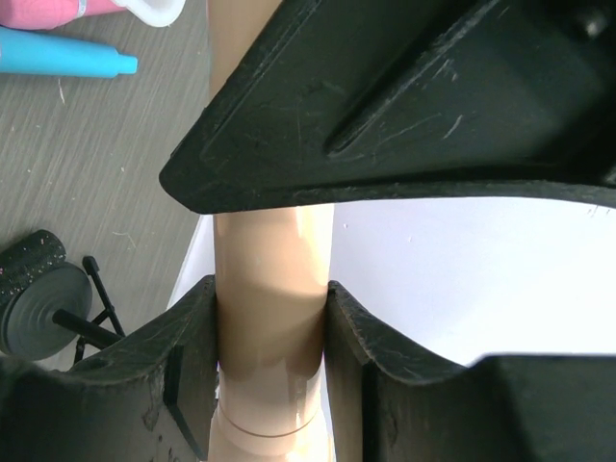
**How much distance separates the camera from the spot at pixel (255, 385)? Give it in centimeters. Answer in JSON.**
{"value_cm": 11.9}

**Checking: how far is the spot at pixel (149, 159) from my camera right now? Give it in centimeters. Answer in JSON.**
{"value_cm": 53.4}

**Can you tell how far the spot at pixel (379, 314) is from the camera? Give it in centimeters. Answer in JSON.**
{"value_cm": 63.9}

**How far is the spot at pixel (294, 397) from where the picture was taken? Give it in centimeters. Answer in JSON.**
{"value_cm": 12.3}

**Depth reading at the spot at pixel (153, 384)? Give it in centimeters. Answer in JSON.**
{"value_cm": 6.5}

